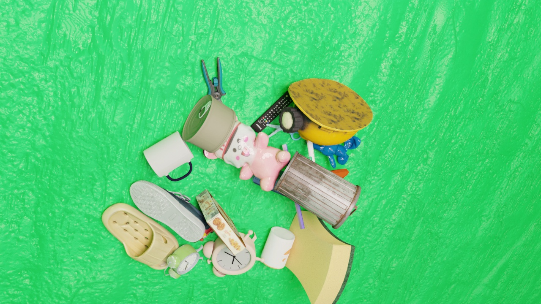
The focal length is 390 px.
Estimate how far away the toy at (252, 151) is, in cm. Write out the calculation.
Edge pixels: (204, 150), (269, 191)
Physical size parallel to the image plane: about 20.2 cm
Size in pixels = sqrt((269 - 204)^2 + (191 - 150)^2) = 77 px
Distance from the camera = focal length * physical size / size in pixels = 390 * 20.2 / 77 = 102.3 cm
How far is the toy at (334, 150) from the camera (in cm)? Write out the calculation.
Edge pixels: (313, 148), (360, 140)
Physical size parallel to the image plane: about 14.2 cm
Size in pixels = sqrt((360 - 313)^2 + (148 - 140)^2) = 48 px
Distance from the camera = focal length * physical size / size in pixels = 390 * 14.2 / 48 = 115.4 cm
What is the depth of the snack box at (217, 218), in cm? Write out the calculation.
Edge pixels: (197, 194), (242, 250)
Physical size parallel to the image plane: about 19.6 cm
Size in pixels = sqrt((242 - 197)^2 + (250 - 194)^2) = 72 px
Distance from the camera = focal length * physical size / size in pixels = 390 * 19.6 / 72 = 106.2 cm
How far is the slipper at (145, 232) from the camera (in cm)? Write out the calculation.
Edge pixels: (102, 213), (168, 256)
Physical size parallel to the image plane: about 21.1 cm
Size in pixels = sqrt((168 - 102)^2 + (256 - 213)^2) = 79 px
Distance from the camera = focal length * physical size / size in pixels = 390 * 21.1 / 79 = 104.2 cm
